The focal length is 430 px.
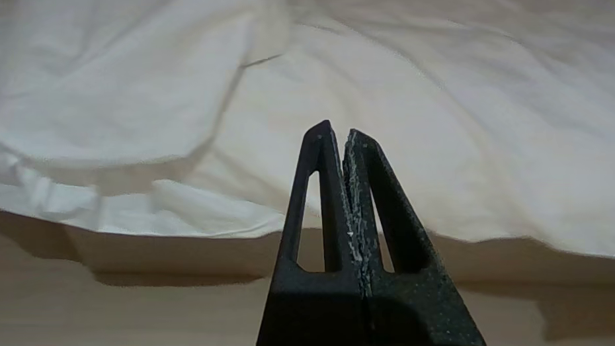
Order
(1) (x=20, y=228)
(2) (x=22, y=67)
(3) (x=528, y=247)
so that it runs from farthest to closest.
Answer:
1. (1) (x=20, y=228)
2. (3) (x=528, y=247)
3. (2) (x=22, y=67)

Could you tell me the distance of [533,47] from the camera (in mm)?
592

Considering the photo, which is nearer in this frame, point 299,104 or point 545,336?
point 299,104

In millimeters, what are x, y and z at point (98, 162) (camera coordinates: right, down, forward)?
(-250, -13, 509)

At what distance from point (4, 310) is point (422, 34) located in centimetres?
102.4

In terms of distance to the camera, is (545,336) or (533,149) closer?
(533,149)

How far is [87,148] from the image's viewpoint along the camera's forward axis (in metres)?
0.501

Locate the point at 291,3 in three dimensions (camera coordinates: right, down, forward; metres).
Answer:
(-0.024, -0.257, 0.639)

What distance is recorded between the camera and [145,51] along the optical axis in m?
0.483

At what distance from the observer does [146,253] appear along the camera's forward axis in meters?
0.942

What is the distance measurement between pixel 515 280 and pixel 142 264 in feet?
2.822

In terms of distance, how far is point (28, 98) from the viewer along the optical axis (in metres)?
0.480

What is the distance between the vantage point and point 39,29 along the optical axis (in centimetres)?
52.2

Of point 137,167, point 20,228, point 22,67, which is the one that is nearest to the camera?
point 22,67

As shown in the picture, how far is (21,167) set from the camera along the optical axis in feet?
1.716

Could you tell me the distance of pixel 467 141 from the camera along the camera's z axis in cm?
55.0

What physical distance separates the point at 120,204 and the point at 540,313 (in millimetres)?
899

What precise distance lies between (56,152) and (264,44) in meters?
0.282

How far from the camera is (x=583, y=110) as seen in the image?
55.1cm

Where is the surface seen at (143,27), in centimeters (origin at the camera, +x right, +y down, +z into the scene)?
(-18.7, -16.5, 47.9)

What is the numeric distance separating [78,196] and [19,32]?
21.7 cm

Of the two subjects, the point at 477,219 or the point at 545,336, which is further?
the point at 545,336

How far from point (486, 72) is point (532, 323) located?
647 millimetres
